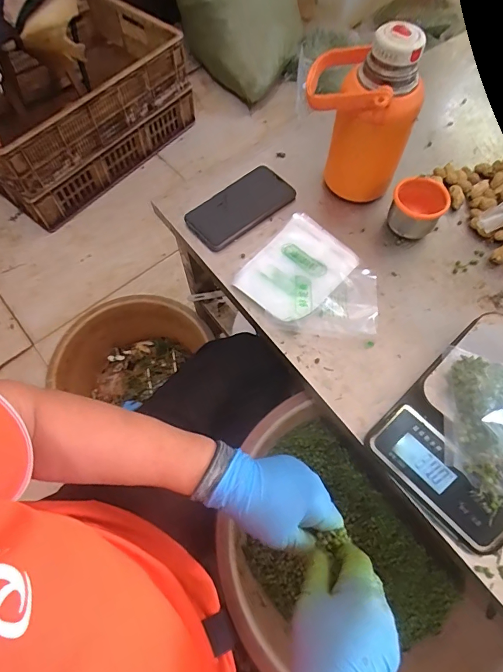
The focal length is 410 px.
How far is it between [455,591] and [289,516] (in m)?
0.355

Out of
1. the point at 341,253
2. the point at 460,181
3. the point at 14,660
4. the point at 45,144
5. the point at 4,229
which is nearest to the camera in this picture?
the point at 14,660

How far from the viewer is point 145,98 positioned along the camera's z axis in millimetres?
1189

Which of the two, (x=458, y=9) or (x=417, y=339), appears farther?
(x=458, y=9)

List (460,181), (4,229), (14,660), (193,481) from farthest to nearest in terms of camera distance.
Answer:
(4,229), (460,181), (193,481), (14,660)

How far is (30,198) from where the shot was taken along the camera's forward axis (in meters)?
1.099

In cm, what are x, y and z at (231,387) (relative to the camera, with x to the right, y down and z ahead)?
(-2.6, 6.8, 54.2)

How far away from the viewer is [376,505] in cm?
55.8

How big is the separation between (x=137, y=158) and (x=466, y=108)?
949 mm

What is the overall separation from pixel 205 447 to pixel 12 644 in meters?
0.209

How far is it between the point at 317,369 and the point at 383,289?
14.6 cm

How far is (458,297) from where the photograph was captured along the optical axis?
0.527 metres

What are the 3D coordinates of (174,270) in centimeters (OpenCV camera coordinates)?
(-20.7, -17.7, 110.4)

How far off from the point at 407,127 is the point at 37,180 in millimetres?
958

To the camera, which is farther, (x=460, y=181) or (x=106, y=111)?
(x=106, y=111)

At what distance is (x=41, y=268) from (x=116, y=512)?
0.909m

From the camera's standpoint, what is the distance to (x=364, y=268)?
1.781 feet

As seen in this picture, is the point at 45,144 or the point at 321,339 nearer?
the point at 321,339

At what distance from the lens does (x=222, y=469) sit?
0.362 metres

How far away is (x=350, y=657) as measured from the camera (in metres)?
0.286

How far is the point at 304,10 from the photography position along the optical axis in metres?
1.631

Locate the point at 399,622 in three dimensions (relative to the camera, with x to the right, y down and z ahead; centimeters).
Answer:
(19.6, 37.9, 54.3)

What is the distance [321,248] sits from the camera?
55.3cm
